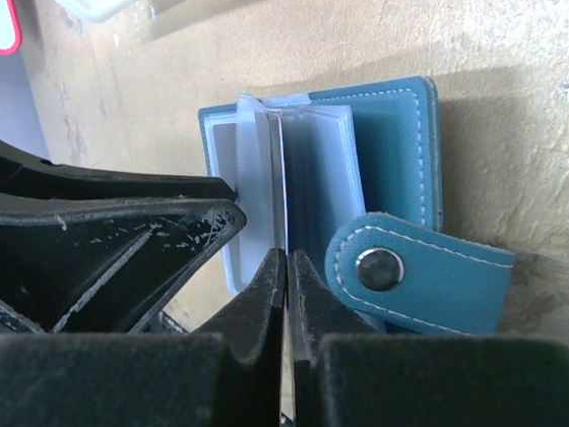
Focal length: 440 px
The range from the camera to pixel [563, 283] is 10.8 cm.
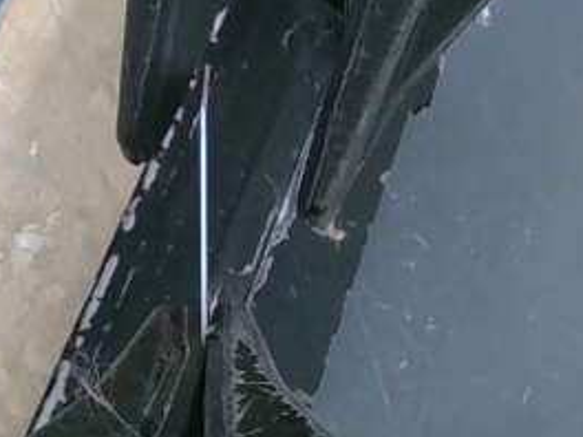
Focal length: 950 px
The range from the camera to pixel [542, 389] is 51.5 cm.
